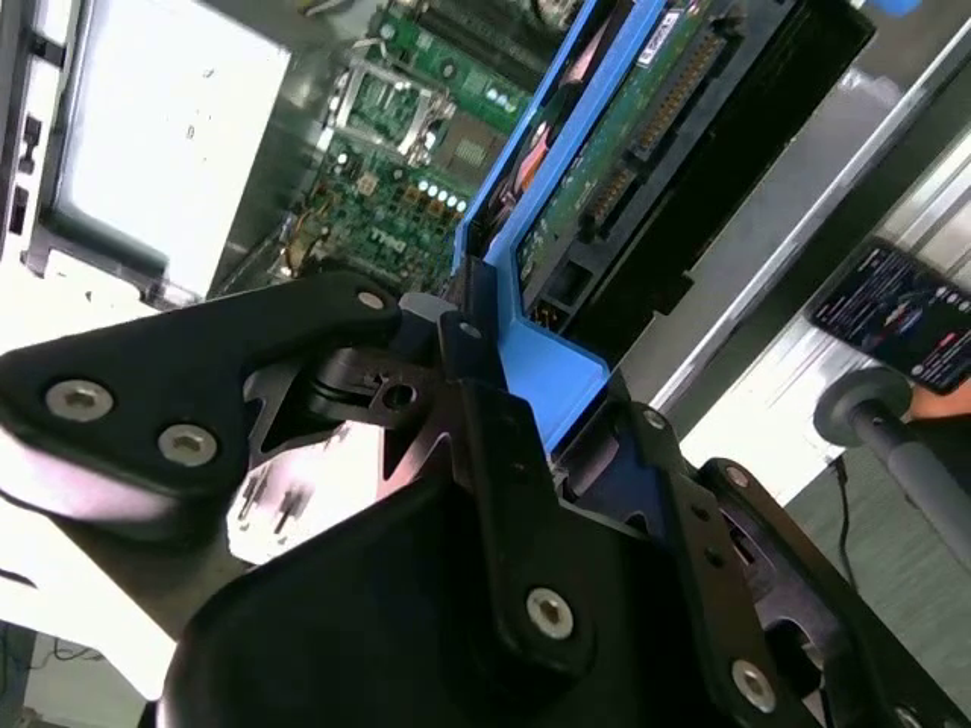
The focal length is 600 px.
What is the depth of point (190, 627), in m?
0.055
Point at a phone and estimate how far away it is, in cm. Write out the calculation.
Pixel: (888, 304)
Endpoints: (878, 360), (931, 268)
Size in the image = sqrt((931 - 878)^2 + (360 - 268)^2) = 106 px
Physical size: about 8.0 cm
Distance = focal length * physical size / size in the image = 600 * 8.0 / 106 = 45.3 cm
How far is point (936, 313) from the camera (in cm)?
46.8
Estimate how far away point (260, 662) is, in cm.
5.4
